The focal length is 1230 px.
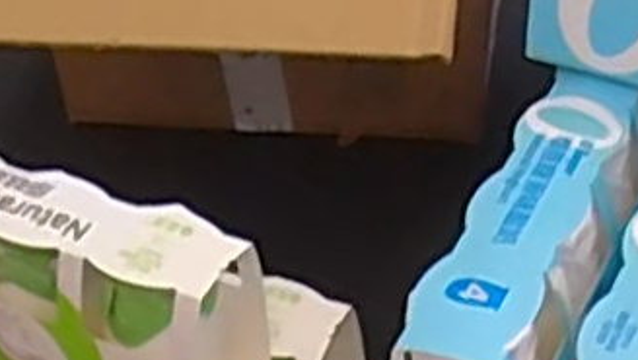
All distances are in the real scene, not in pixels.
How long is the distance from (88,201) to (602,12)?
267 mm

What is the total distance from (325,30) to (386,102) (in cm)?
21.4

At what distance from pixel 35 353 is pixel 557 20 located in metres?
0.306

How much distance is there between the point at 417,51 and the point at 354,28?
0.039 meters

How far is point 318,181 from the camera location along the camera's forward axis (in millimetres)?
962

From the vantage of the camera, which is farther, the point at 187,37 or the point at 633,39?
the point at 187,37

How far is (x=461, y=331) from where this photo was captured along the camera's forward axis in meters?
0.508

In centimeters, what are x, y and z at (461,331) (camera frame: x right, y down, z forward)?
(5.9, 6.3, 50.8)

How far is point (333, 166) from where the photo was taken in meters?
0.955

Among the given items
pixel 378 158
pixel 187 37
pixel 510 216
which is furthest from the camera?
pixel 378 158

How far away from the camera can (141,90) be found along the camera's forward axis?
0.913 metres

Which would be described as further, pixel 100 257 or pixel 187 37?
pixel 187 37

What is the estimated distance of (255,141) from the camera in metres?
0.958

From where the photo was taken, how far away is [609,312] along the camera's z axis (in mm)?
507

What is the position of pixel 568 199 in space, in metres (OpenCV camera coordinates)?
(0.113, 0.009, 0.556)

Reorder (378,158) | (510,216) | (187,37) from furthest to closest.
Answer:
(378,158) → (187,37) → (510,216)

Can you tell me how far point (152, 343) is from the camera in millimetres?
557

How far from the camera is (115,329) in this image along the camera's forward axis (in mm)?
571

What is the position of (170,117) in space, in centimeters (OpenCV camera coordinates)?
(-11.3, -4.7, 93.0)

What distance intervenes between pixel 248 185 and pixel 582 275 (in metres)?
0.458

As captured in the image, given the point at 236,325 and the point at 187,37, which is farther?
the point at 187,37

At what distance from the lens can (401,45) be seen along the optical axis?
26.41 inches

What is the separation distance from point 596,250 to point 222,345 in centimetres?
18.6
